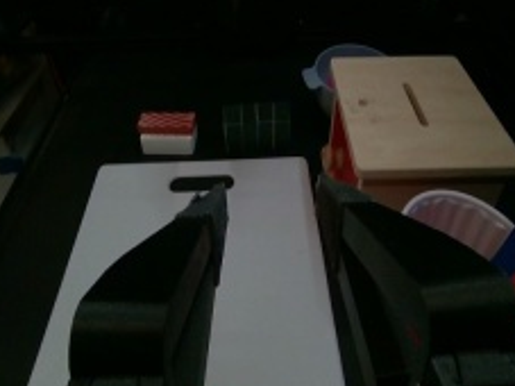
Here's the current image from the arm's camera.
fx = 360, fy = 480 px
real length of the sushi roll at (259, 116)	86 mm
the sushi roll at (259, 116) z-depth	467 mm
